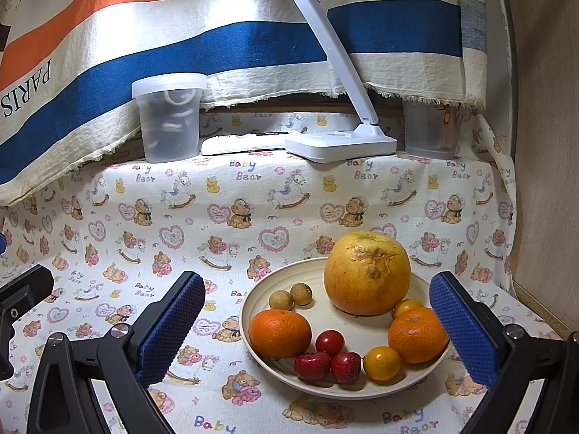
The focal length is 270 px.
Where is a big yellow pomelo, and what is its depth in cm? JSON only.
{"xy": [368, 268], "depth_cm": 22.4}
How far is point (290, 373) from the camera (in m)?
0.175
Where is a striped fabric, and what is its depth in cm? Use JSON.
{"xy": [407, 34], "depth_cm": 24.0}
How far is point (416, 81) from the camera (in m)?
0.258
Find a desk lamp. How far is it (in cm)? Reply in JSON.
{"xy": [365, 140], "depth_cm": 30.8}
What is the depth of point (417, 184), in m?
0.315
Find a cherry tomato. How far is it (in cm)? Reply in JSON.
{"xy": [329, 341], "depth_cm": 18.9}
